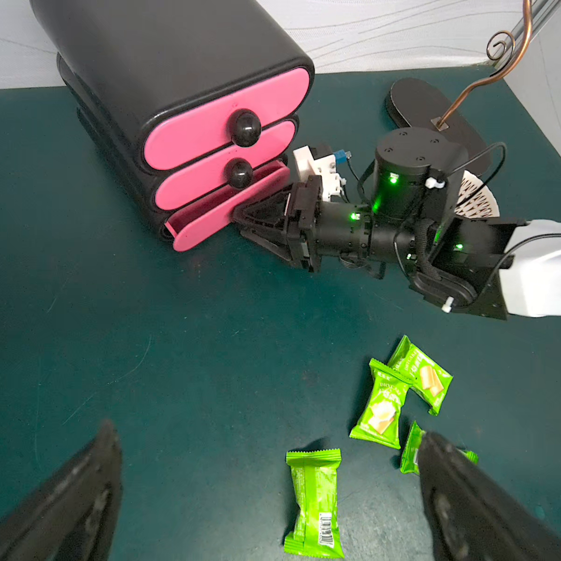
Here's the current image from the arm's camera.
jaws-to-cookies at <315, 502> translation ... Right by 3.9 centimeters, down by 22.0 centimeters, forward by 10.7 centimeters
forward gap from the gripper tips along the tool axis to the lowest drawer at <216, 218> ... 29.2 centimeters
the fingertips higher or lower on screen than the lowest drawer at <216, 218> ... Lower
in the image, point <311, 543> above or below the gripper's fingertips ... Below
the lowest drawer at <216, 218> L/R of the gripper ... Left
